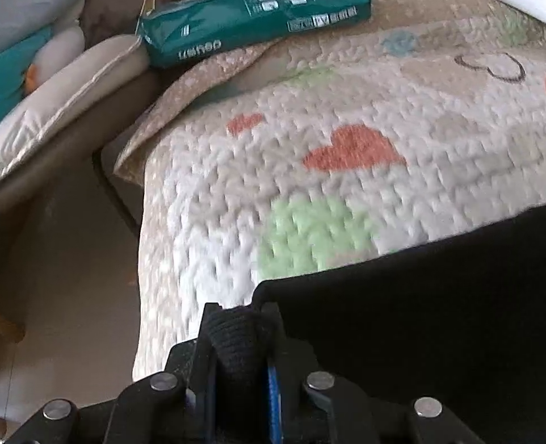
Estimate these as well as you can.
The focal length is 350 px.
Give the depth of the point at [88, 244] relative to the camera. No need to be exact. Around 80 cm.
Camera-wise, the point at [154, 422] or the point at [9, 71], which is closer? The point at [154, 422].
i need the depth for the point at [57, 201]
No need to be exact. Around 95 cm.
